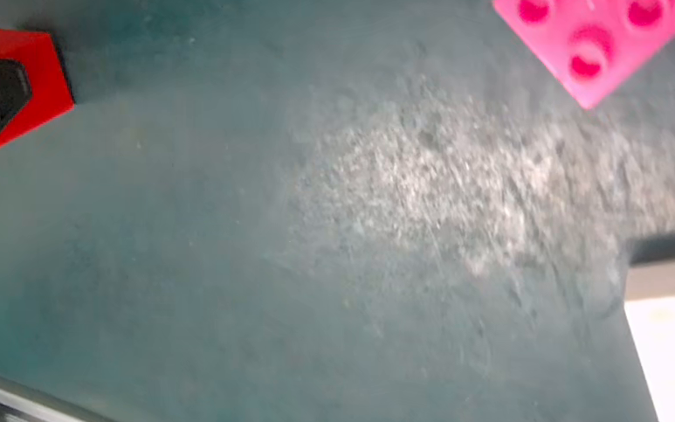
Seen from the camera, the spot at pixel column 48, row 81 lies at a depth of 26.2 cm.
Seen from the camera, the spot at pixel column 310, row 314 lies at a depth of 25.7 cm.
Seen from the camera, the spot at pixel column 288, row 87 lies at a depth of 21.3 cm.
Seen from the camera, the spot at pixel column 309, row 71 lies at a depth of 20.6 cm.
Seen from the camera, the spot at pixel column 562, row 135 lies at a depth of 17.2 cm.
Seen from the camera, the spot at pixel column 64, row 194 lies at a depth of 30.5 cm.
